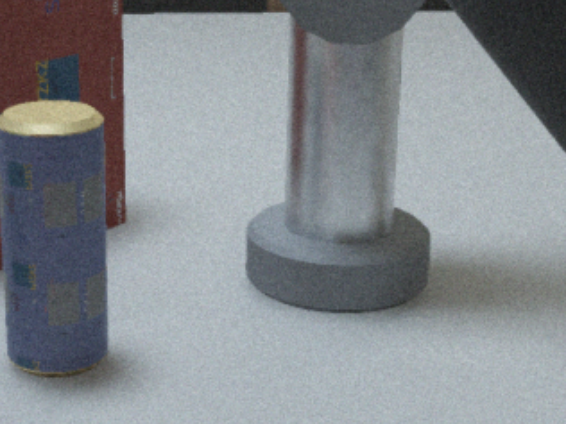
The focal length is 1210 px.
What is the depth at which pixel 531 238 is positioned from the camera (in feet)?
2.700

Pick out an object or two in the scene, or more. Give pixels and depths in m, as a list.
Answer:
- can [54, 237]: 0.583 m

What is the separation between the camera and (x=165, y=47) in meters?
1.383

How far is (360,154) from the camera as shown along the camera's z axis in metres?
0.689

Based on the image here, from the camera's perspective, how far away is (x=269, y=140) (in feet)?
3.381

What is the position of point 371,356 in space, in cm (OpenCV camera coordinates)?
(4.6, 7.6, 64.8)

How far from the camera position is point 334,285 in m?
0.690

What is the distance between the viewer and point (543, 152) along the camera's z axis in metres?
1.014

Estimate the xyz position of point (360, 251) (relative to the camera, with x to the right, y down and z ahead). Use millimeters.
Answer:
(44, 22, 696)

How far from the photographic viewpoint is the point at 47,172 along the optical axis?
57.1 centimetres

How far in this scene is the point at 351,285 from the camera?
2.263ft
